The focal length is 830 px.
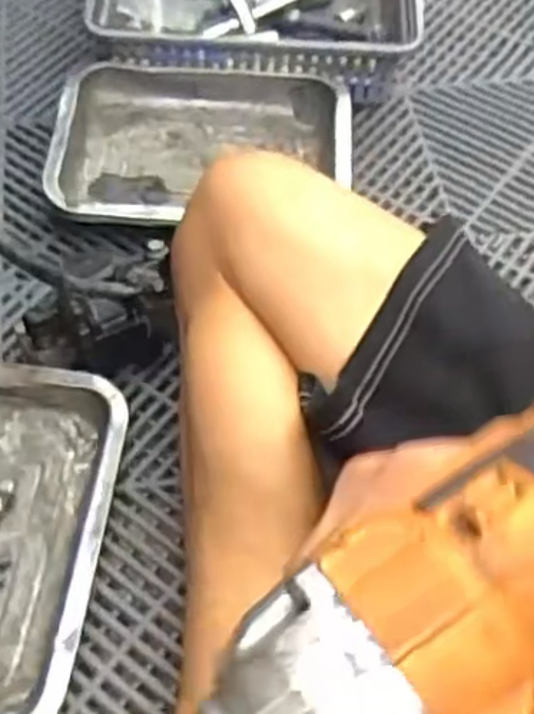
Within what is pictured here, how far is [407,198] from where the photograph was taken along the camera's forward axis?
760 millimetres

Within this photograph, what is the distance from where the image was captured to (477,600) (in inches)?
7.07

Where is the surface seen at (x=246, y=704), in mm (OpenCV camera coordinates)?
(-5, 75, 178)

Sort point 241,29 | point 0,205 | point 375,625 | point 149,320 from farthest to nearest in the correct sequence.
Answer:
point 241,29, point 0,205, point 149,320, point 375,625

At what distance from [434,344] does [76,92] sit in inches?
16.73

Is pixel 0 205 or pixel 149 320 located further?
pixel 0 205

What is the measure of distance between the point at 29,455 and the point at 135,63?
0.385m

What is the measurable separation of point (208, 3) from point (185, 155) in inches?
8.52

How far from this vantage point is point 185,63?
76.4cm

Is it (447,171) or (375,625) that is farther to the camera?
(447,171)

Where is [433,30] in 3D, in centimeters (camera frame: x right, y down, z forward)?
(17.1, -33.8, 88.4)

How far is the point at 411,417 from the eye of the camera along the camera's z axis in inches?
19.09

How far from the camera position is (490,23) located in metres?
0.899

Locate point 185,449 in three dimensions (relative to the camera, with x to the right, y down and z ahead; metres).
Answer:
(-0.055, 0.062, 0.553)

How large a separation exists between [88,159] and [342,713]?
64.6 centimetres

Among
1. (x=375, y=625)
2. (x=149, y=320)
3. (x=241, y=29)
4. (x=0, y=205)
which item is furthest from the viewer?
(x=241, y=29)

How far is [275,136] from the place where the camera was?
0.782 meters

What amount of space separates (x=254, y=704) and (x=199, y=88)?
2.236 ft

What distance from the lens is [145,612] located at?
545 millimetres

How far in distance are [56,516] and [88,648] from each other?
9.8cm

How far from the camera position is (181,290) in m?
0.565

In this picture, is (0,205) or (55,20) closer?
(0,205)

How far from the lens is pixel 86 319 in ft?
1.922
